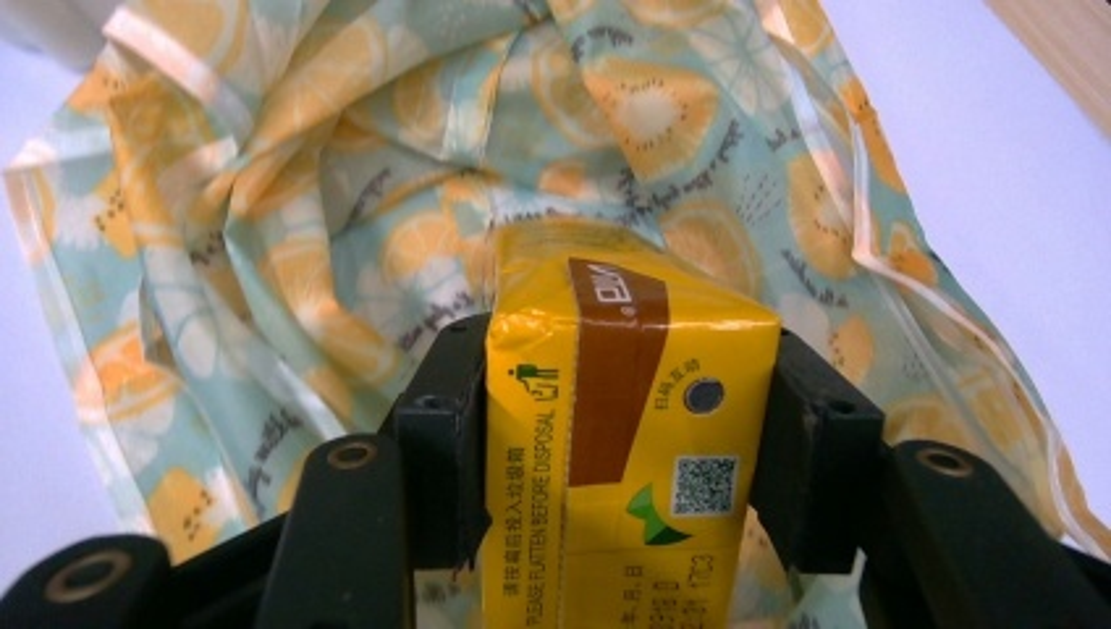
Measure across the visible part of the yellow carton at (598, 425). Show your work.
Physical size ~ 3.9 cm
Opposite edges: (489, 423), (758, 429)
Apparent size = sqrt((758 - 489)**2 + (429 - 423)**2) = 269 px
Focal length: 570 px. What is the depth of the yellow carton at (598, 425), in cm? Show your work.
Distance = focal length * physical size / apparent size = 570 * 3.9 / 269 = 8.3 cm
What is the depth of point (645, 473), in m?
0.08
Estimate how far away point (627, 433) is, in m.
0.08
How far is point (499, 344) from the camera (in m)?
0.08
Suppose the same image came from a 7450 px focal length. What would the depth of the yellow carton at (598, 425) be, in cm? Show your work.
Distance = focal length * physical size / apparent size = 7450 * 3.9 / 269 = 108.0 cm
